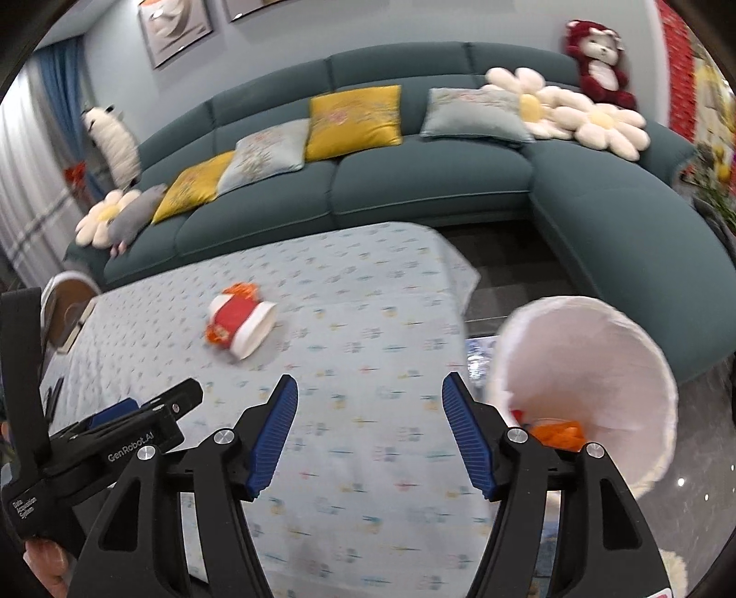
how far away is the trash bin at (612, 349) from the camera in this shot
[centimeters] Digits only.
27.5
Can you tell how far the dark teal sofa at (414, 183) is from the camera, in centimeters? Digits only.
83.2
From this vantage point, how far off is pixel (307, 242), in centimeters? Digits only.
53.6
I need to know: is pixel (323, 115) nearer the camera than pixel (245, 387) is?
no
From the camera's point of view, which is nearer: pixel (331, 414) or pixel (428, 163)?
pixel (331, 414)
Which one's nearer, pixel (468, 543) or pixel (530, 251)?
pixel (468, 543)
